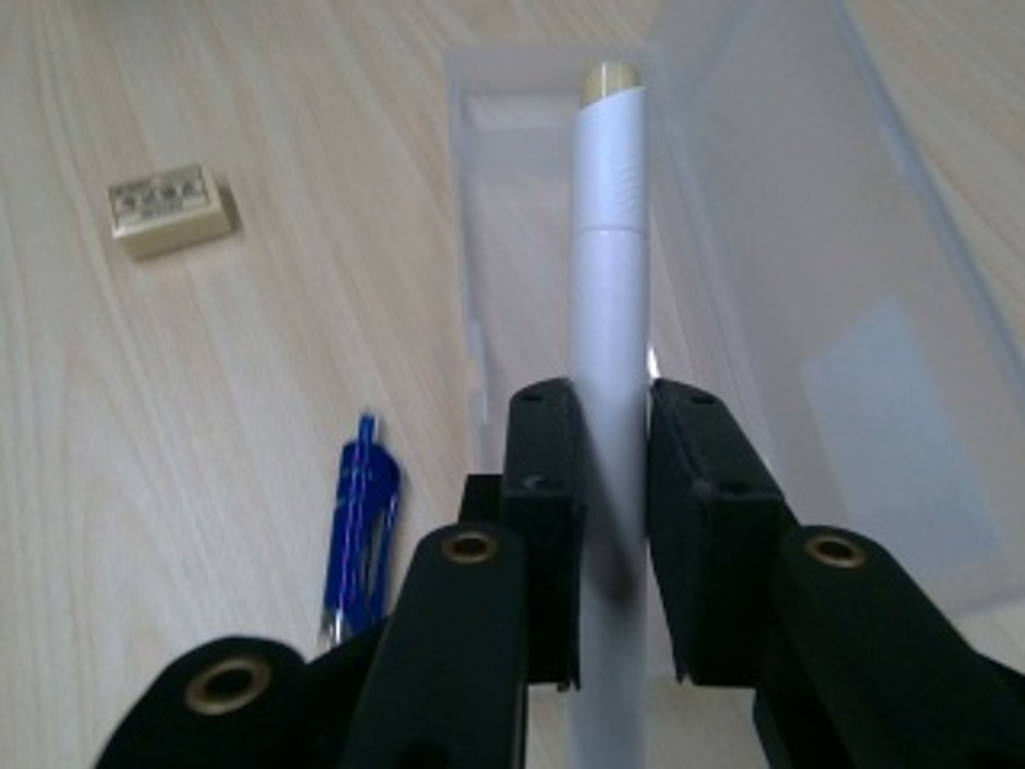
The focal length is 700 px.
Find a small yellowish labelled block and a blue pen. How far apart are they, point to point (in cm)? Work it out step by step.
Small yellowish labelled block: at (171, 216), depth ≈ 20.9 cm
Blue pen: at (369, 472), depth ≈ 18.0 cm
Difference across the image ≈ 10.0 cm
Depth difference = 20.9 − 18.0 = 2.9 cm
Total distance = √(difference across the image² + depth difference²) = √(10.0² + 2.9²) = 10.4 cm
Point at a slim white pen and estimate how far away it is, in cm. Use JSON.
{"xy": [610, 264], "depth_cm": 9.1}
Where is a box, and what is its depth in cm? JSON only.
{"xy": [828, 318], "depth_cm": 16.1}
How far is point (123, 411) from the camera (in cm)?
19.3
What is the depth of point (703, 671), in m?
0.07
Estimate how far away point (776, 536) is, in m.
0.07
